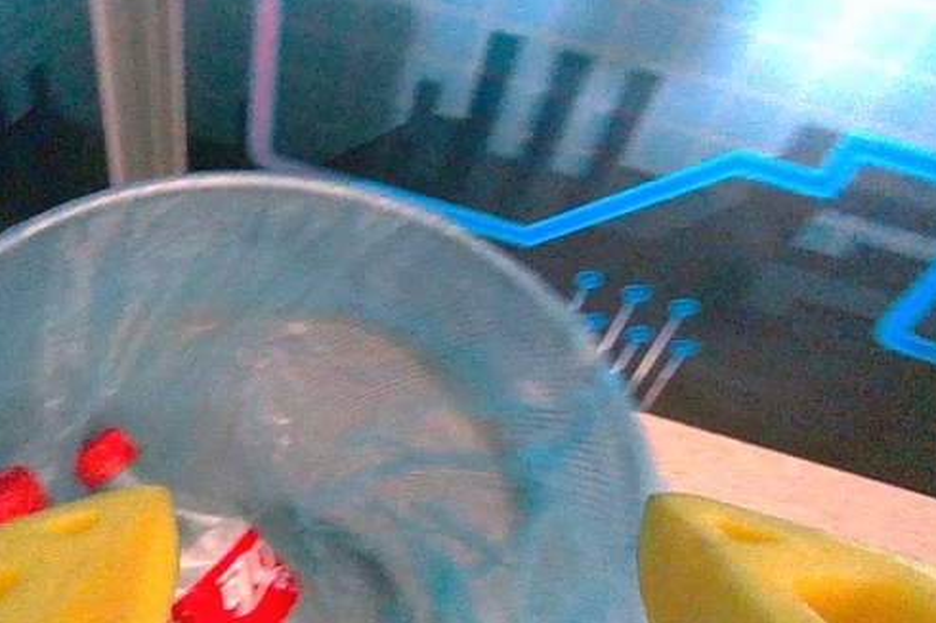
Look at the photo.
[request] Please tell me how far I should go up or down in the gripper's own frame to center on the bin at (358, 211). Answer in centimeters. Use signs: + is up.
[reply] -6
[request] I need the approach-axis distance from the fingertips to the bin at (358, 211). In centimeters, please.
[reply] 23
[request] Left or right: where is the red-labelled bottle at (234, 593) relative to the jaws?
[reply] left
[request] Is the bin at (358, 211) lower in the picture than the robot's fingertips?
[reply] no
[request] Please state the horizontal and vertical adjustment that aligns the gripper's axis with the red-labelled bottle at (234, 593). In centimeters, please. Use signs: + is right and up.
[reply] -8, -23
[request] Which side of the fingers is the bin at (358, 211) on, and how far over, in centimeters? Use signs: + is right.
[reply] -2
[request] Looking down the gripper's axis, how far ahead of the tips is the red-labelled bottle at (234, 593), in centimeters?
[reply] 17
